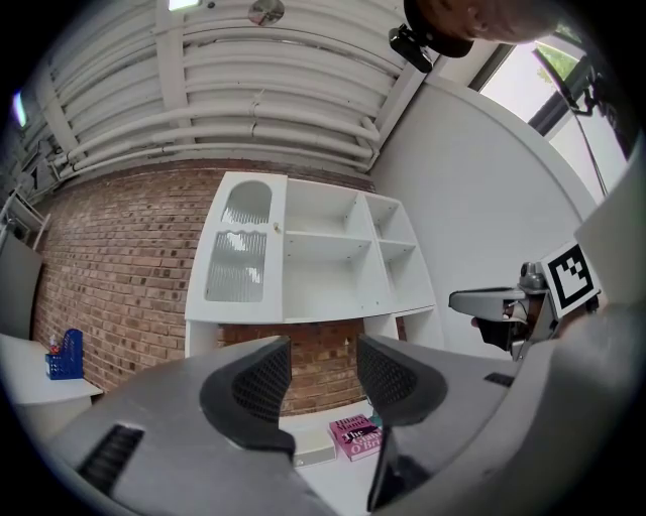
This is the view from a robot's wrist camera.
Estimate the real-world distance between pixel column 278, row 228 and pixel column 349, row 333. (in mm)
654 mm
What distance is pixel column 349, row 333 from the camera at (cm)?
77.9 cm
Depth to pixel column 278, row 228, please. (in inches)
21.2 in
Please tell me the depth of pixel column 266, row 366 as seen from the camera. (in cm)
8.0 cm
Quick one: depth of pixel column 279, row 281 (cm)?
46.3 cm
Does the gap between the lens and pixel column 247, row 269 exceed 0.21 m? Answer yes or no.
yes
